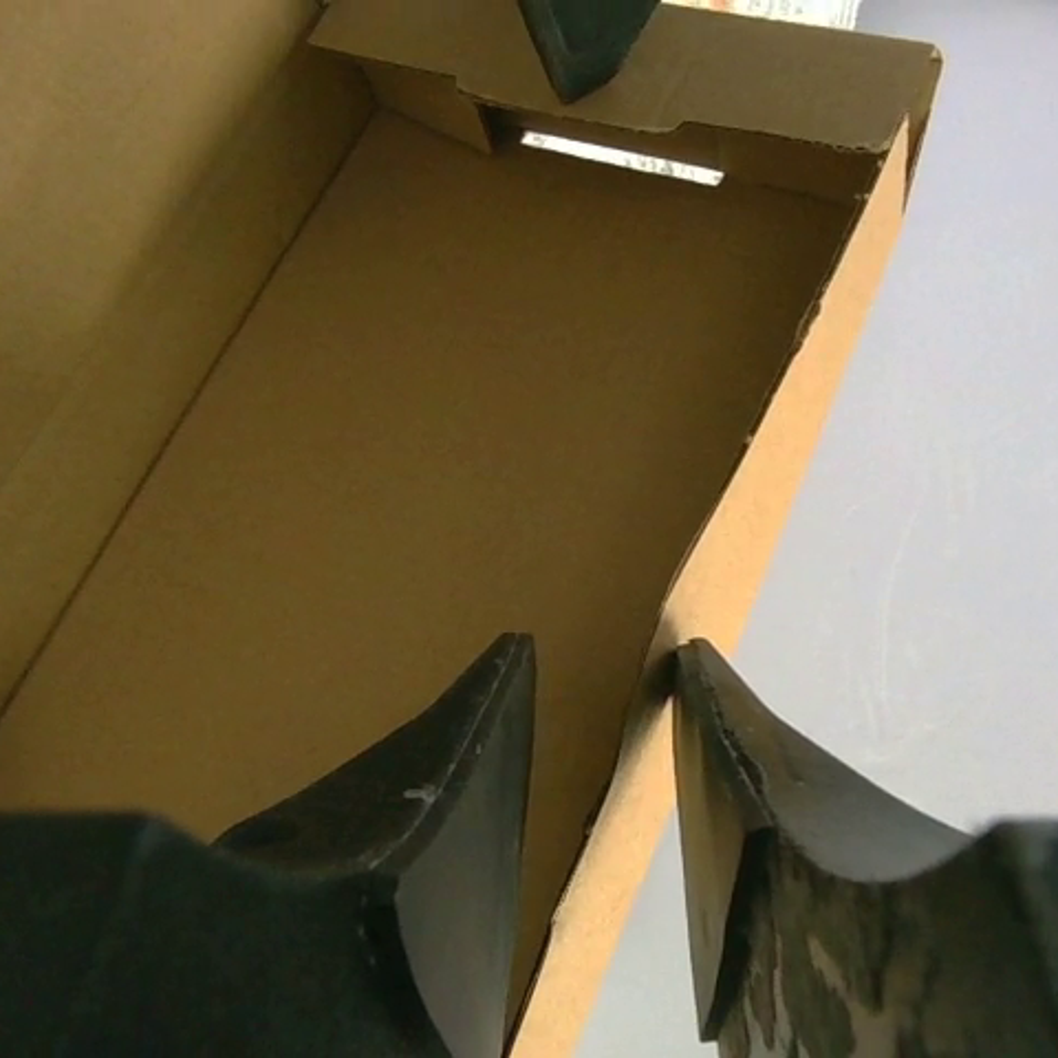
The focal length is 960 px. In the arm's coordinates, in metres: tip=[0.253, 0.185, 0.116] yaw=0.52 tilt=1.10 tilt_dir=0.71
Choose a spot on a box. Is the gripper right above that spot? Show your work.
Box: pixel (223, 386)
Where the gripper would land: (106, 467)
Error right in the image ≈ 0.025 m
Error up in the image ≈ 0.008 m
Image right, in the arm's axes = (cos(yaw), sin(yaw)) = (cos(0.52), sin(0.52)) = (0.868, 0.497)
Image up, in the arm's axes = (-sin(yaw), cos(yaw)) = (-0.497, 0.868)
Move = error right × image right + error up × image up = 0.025 × (0.868, 0.497) + 0.008 × (-0.497, 0.868) = (0.018, 0.019) m
Goal = tip + move = (0.253, 0.185) + (0.018, 0.019) = (0.271, 0.204) m
Length of the move = √(0.018² + 0.019²) = 0.026 m
Lined up (within 0.02 m)? 0.026 ≥ 0.02, so no
